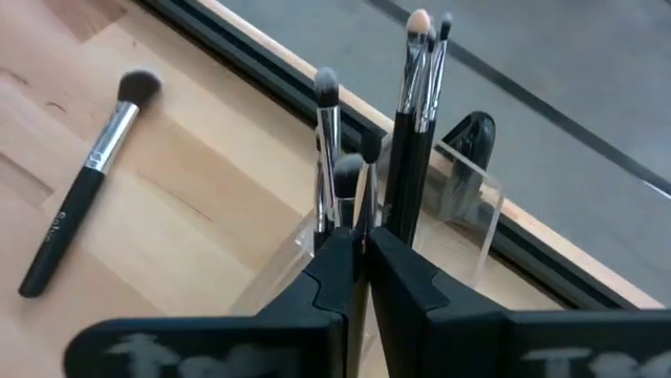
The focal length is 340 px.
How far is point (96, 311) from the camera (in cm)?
17.3
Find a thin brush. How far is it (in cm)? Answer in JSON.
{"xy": [327, 95], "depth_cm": 10.0}
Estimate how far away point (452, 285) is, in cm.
6.8
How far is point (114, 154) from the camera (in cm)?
20.2
